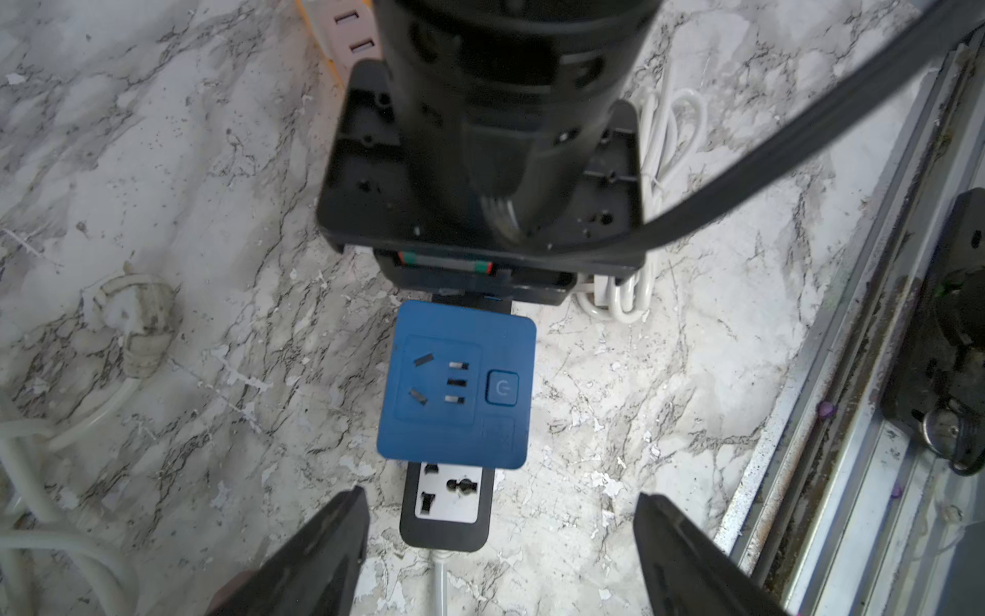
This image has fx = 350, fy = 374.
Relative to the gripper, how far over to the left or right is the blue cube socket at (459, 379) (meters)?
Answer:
0.015 left
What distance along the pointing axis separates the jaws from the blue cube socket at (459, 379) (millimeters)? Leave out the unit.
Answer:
50
